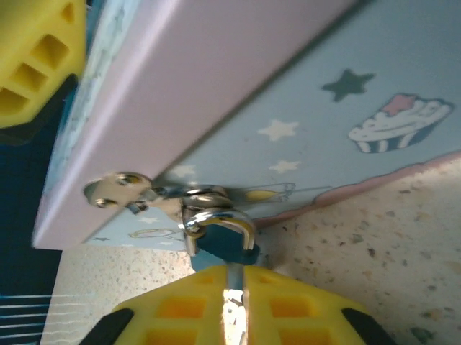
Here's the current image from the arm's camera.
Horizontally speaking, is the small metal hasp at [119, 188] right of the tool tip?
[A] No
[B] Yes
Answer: [A] No
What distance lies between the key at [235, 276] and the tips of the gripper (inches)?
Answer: 0.1 inches
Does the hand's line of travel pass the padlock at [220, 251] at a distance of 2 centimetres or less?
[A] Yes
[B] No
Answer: [A] Yes
